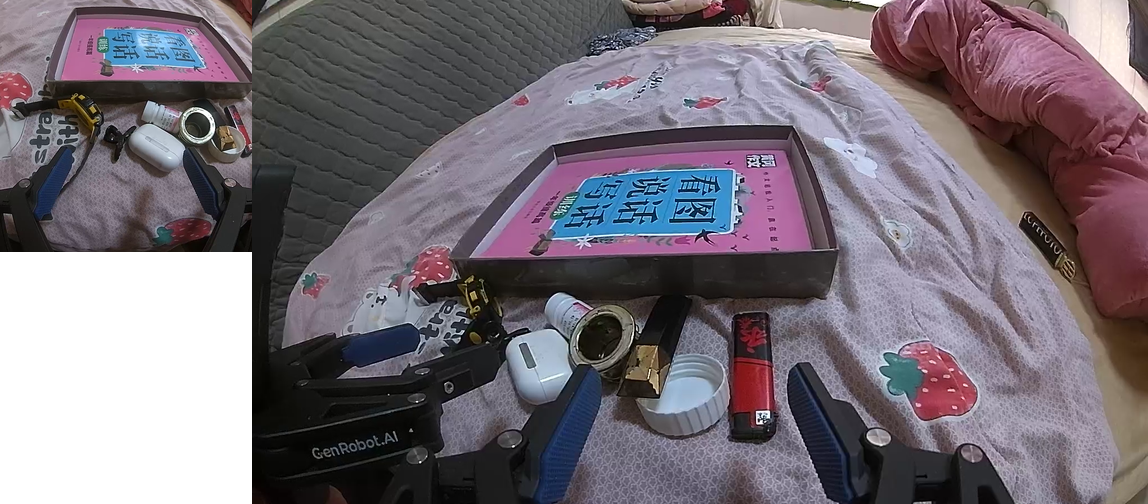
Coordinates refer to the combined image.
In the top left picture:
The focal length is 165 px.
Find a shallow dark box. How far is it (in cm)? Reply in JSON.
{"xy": [148, 90], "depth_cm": 19.0}
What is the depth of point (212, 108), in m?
0.200
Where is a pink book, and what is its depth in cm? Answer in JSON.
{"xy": [148, 50], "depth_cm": 26.2}
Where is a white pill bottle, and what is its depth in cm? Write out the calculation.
Pixel: (158, 114)
Edges: (143, 110), (178, 123)
Span in pixels = √((178 − 143)² + (123 − 110)²) = 37 px
Real span ≈ 4.2 cm
Distance = focal length × real span ÷ span in pixels = 165 × 4.2 ÷ 37 = 18.7 cm
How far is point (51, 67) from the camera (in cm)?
18.1
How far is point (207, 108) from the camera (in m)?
0.204
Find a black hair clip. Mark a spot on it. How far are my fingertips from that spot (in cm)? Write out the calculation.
Where the fingertips would meet: at (128, 147), depth ≈ 13.1 cm
Black hair clip: at (117, 136), depth ≈ 16.9 cm
Forward = object depth − fingertip depth = 16.9 − 13.1 = 3.8 cm
Right of the fingertips ≈ -1.2 cm
Down from the fingertips ≈ -0.1 cm
Straight-line distance = √(forward² + right² + down²) = √(3.8² + (-1.2)² + (-0.1)²) = 4.0 cm
